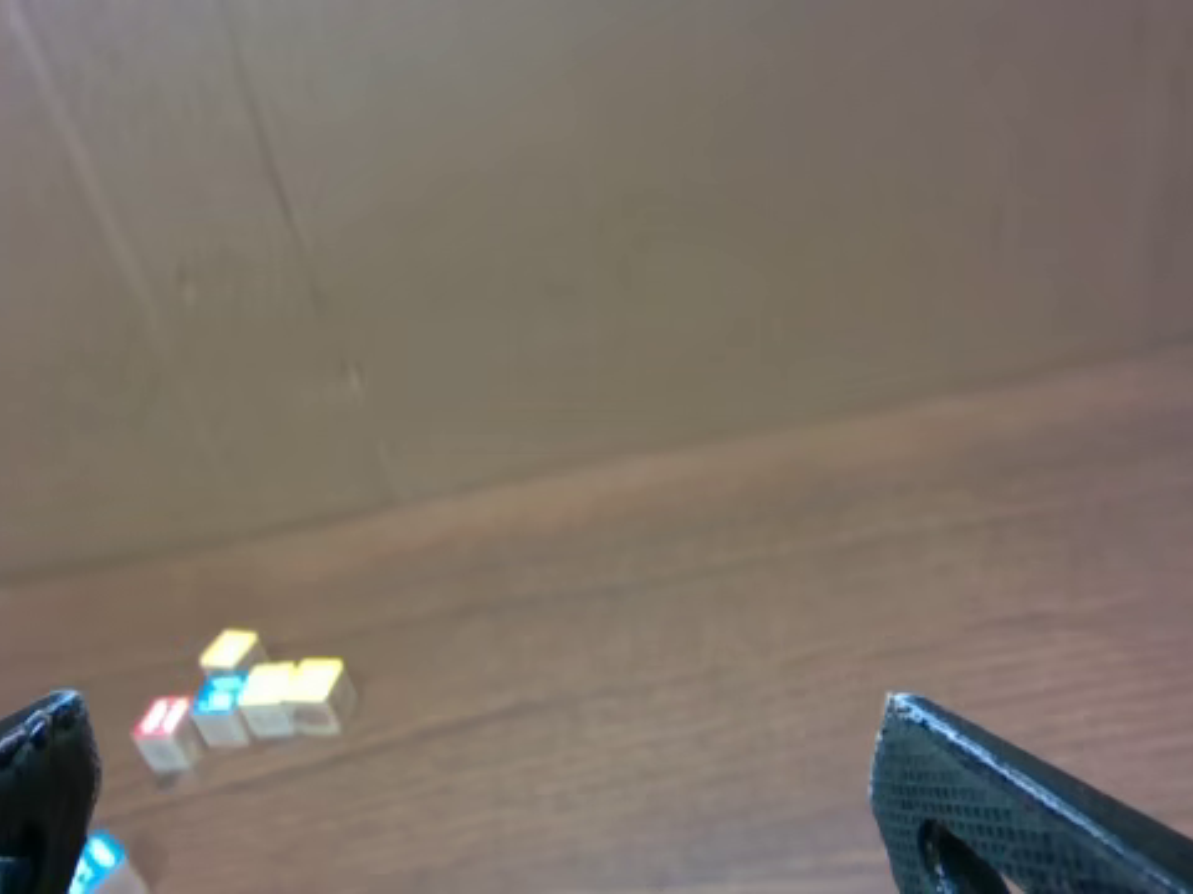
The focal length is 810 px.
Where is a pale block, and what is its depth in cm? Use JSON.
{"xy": [319, 699], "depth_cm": 47.0}
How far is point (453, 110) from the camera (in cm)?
55.7
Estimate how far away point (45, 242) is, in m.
0.615
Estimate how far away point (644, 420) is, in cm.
66.0
